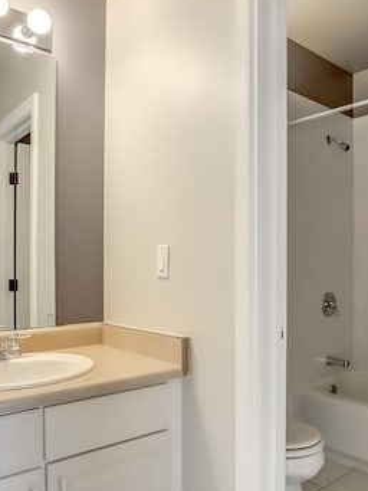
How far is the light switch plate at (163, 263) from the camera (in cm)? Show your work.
Opposite edges: (163, 244), (162, 279)
Actual span ≈ 12.7 cm
Span in the image = √((163 - 162)² + (279 - 244)²) = 35 px
Focal length ≈ 430 px
Distance from the camera = focal length × actual span / span in the image = 430 × 12.7 / 35 = 156.0 cm
